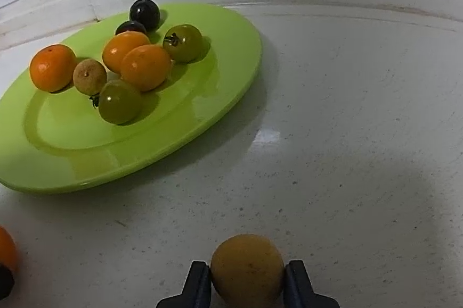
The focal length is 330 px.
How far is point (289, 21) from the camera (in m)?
0.264
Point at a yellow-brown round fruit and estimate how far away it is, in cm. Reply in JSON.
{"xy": [247, 271], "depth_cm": 10.8}
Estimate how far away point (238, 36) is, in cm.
21.6
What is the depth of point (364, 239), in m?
0.134
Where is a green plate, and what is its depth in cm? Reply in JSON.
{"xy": [39, 163], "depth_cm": 16.8}
